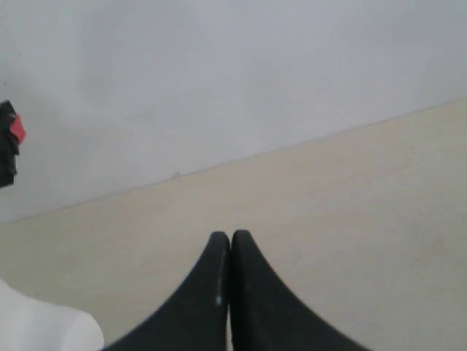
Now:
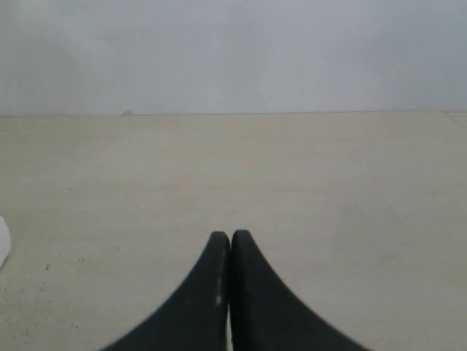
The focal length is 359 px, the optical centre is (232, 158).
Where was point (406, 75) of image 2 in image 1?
[445, 67]
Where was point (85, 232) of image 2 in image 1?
hidden
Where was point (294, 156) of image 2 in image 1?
[349, 183]
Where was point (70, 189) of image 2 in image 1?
[147, 268]
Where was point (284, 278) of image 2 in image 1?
[372, 326]
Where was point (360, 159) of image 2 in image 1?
[421, 170]
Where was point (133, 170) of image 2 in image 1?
[198, 235]
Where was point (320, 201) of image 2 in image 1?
[389, 229]
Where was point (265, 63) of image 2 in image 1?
[296, 97]
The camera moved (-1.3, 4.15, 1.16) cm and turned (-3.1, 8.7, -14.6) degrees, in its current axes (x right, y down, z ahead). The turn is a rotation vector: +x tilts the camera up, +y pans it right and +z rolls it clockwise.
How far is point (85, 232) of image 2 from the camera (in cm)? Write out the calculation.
In image 1: hidden, so can't triangulate
Depth ≈ 40.5 cm
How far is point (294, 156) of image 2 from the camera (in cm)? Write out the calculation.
In image 1: (349, 183)
Lens distortion: small
Without the rotation = (349, 183) rotated by (3.1, -8.7, 14.6) degrees = (284, 184)
Parallax in y = 184 − 156 = 28 px
Pixels from centre = 184 − 158 = 26 px
Depth = (focal length × move down − pixels from centre × move ahead) / parallax = (359 × 4.15 − 26 × 1.16) / 28 = (1489.85 − 30.16) / 28 = 1459.69 / 28 = 52.1 cm
